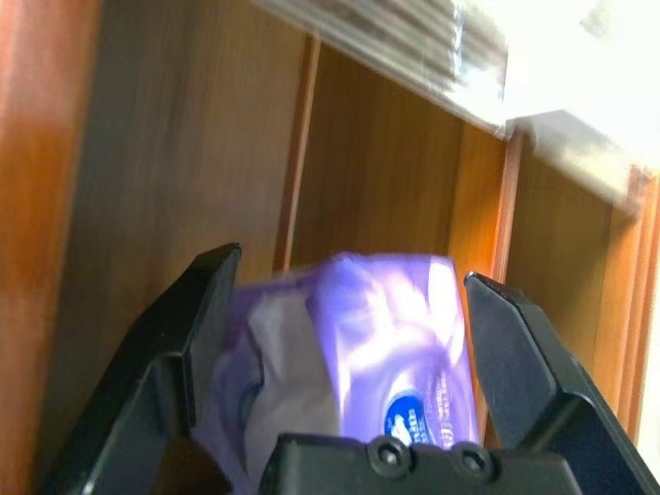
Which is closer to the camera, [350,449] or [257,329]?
[350,449]

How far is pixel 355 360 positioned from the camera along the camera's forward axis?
0.101 m

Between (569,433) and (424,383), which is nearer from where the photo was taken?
(569,433)

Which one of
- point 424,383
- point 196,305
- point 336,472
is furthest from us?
point 424,383

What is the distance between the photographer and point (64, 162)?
0.077 metres

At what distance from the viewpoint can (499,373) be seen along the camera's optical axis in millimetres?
91

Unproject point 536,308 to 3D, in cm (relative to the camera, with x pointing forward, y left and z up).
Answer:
(9.0, -4.6, -1.3)

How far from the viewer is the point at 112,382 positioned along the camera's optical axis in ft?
0.215

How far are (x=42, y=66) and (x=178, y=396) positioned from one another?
0.064 meters

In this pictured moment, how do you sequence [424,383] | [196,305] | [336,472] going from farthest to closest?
1. [424,383]
2. [196,305]
3. [336,472]

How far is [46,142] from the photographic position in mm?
74

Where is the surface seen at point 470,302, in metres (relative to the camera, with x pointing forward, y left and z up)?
(0.111, -0.039, -0.015)

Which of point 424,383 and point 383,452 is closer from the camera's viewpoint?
point 383,452

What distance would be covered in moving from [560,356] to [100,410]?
8.1 centimetres

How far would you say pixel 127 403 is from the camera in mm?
62

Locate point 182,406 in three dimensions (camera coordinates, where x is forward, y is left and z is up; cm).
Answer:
(7.5, 2.7, -2.9)

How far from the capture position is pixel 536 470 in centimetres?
6.2

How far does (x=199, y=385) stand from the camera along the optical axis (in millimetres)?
78

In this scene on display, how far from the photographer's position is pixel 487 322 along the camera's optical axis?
0.100m

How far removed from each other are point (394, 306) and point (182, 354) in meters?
0.067

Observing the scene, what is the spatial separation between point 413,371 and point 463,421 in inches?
1.02

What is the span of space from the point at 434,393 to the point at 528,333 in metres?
0.042
